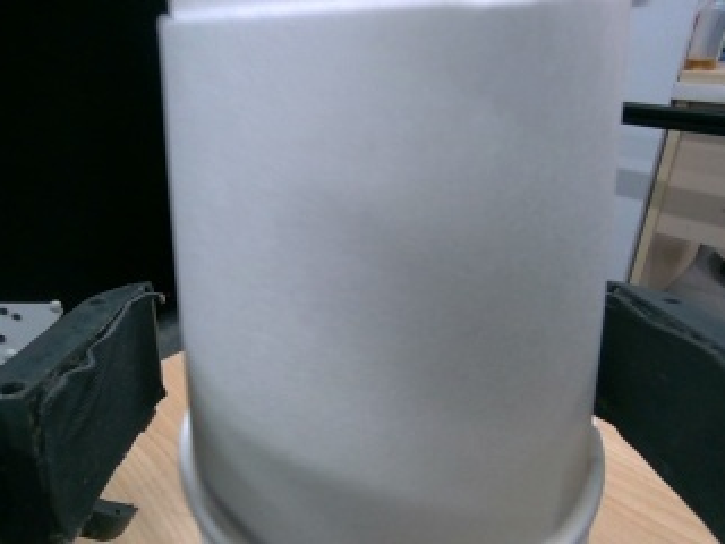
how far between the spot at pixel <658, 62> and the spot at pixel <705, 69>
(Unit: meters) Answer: about 0.099 m
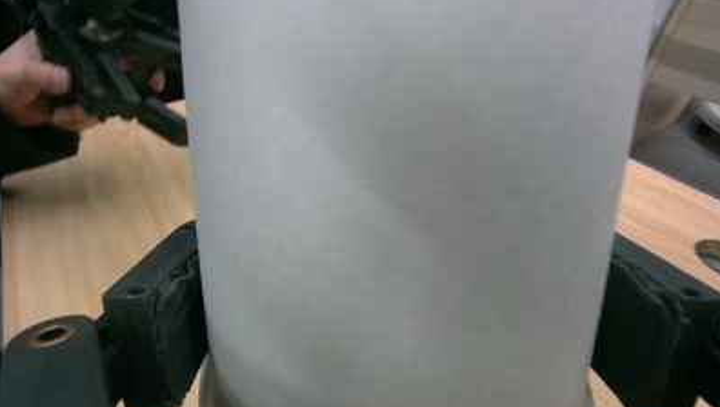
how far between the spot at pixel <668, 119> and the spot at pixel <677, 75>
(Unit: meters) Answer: about 0.490 m
